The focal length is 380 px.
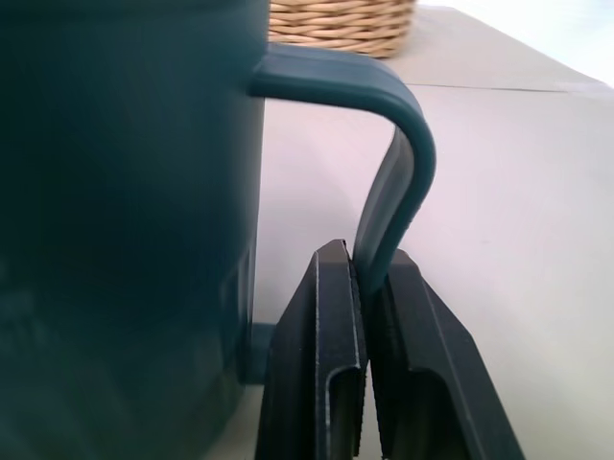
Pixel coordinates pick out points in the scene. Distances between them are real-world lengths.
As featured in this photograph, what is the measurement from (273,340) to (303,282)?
0.043ft

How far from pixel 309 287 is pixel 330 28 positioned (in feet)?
0.933

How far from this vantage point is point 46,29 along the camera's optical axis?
0.051 m

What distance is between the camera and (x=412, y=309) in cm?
6.5

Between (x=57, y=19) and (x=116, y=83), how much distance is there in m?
0.010

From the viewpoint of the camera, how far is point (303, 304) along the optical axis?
0.219ft

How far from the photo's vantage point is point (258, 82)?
60mm

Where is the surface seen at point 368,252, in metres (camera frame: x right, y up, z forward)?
(0.012, -0.004, 0.070)

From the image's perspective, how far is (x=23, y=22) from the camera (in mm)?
51

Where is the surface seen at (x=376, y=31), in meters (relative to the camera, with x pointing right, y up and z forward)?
(0.065, 0.173, 0.327)

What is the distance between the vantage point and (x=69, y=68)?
2.14 inches

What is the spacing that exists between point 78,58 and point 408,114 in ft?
0.163

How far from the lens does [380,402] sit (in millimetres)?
65

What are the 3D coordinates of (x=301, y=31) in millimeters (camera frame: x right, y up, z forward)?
(0, 153, 289)

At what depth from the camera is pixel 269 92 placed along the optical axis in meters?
0.061

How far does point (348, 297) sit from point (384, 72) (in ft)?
0.128

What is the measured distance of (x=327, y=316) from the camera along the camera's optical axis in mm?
62
